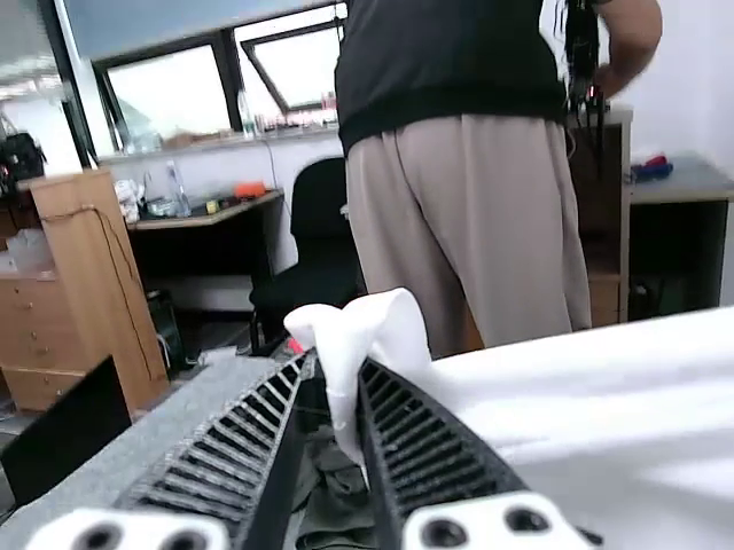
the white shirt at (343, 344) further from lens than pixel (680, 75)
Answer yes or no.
no
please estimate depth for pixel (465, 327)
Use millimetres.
849 millimetres
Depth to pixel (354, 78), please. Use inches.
32.1 inches
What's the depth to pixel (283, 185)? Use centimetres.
262.7 centimetres
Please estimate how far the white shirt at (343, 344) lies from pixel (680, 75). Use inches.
61.6 inches
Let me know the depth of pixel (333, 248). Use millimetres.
2495 millimetres
